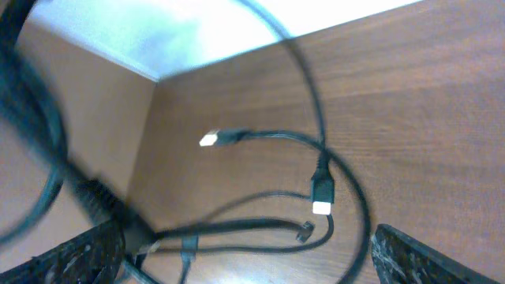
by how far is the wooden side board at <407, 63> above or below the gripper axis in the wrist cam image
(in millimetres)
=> 20 mm up
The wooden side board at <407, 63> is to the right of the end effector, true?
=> yes
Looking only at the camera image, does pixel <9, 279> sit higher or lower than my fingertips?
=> lower
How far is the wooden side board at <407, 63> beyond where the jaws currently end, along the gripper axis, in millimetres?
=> around 317 mm
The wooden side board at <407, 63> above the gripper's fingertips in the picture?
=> yes
